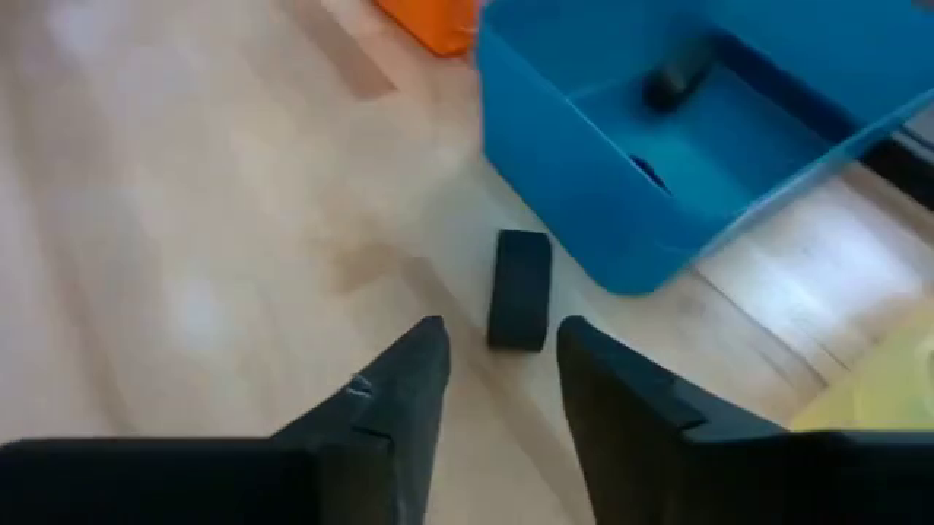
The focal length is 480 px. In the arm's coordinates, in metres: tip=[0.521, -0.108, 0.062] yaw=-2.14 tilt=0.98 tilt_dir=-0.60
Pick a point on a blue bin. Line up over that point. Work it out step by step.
Blue bin: at (819, 82)
Going straight down, the gripper lands at: (485, 421)
Offset right in the picture ~ 0.177 m
Offset up in the picture ~ 0.170 m
Picture right, in the arm's axes = (cos(yaw), sin(yaw)) = (cos(-2.14), sin(-2.14)) = (-0.539, -0.842)
Picture up, in the arm's axes = (-sin(yaw), cos(yaw)) = (0.842, -0.539)
Move = offset right * picture right + offset up * picture up = 0.177 * (-0.539, -0.842) + 0.170 * (0.842, -0.539) = (0.048, -0.241) m
Target = tip + move = (0.521, -0.108) + (0.048, -0.241) = (0.569, -0.349) m
Distance to move = sqrt(0.048**2 + (-0.241)**2) = 0.246 m
Lined up before the move (within 0.02 m)? 0.246 >= 0.02, so no
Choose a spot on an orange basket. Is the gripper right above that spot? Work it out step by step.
Orange basket: at (440, 21)
Going straight down, the gripper lands at: (485, 421)
Offset right in the picture ~ -0.023 m
Offset up in the picture ~ 0.195 m
Picture right, in the arm's axes = (cos(yaw), sin(yaw)) = (cos(-2.14), sin(-2.14)) = (-0.539, -0.842)
Picture up, in the arm's axes = (-sin(yaw), cos(yaw)) = (0.842, -0.539)
Move = offset right * picture right + offset up * picture up = -0.023 * (-0.539, -0.842) + 0.195 * (0.842, -0.539) = (0.177, -0.086) m
Target = tip + move = (0.521, -0.108) + (0.177, -0.086) = (0.698, -0.194) m
Distance to move = sqrt(0.177**2 + (-0.086)**2) = 0.197 m
Lined up (within 0.02 m)? 0.197 >= 0.02, so no
